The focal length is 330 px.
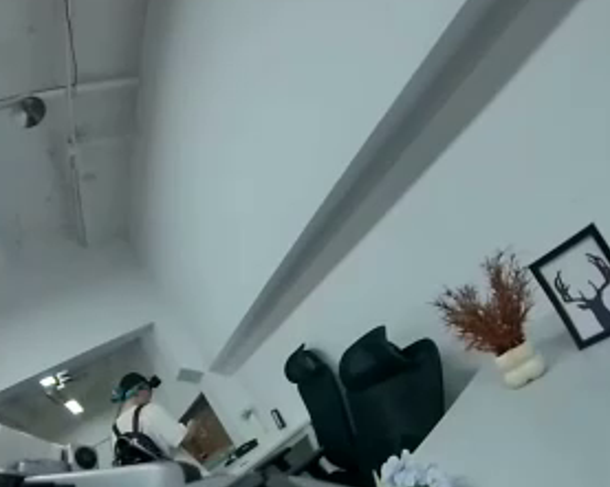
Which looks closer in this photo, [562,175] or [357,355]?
[562,175]

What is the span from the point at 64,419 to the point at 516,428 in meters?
4.673

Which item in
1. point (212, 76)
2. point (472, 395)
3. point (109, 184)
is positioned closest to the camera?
point (472, 395)

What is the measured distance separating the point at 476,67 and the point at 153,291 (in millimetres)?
2945

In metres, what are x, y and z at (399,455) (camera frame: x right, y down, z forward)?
(0.339, 0.702, 0.967)

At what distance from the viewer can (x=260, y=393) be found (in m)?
2.322

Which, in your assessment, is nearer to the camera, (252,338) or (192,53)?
(192,53)

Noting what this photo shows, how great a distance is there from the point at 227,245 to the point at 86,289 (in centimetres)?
182.5

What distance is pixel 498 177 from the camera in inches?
35.12

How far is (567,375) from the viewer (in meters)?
0.501

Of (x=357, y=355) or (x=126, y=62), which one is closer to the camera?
(x=357, y=355)

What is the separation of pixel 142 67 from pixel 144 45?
14.5cm

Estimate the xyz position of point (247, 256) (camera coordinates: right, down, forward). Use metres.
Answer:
(-0.283, 0.062, 1.642)

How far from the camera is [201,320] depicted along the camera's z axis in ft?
7.669

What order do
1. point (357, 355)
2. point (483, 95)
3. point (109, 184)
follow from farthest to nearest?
point (109, 184) > point (357, 355) > point (483, 95)

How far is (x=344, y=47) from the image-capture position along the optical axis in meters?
0.968

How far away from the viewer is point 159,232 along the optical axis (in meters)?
2.442

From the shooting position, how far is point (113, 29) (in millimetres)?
1691

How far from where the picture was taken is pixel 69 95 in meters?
1.685

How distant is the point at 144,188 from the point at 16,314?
1557mm

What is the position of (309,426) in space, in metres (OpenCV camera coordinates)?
(0.041, 1.127, 1.859)

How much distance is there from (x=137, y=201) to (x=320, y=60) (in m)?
2.141

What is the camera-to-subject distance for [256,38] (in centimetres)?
120.9
